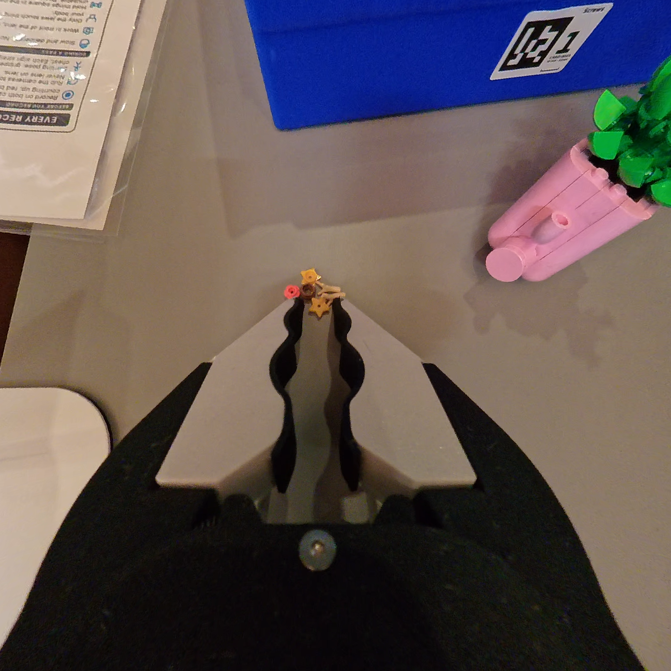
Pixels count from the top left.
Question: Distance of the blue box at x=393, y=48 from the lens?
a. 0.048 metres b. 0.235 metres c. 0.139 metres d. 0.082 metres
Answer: c. 0.139 metres

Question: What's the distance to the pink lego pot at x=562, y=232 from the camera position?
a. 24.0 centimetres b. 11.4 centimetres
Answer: b. 11.4 centimetres

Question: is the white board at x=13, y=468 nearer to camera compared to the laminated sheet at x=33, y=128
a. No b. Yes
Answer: b. Yes

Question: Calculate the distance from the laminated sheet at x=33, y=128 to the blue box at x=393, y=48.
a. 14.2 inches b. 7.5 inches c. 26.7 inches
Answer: b. 7.5 inches

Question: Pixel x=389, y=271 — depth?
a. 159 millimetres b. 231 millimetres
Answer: a. 159 millimetres

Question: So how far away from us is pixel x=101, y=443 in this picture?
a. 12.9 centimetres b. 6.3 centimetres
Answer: a. 12.9 centimetres

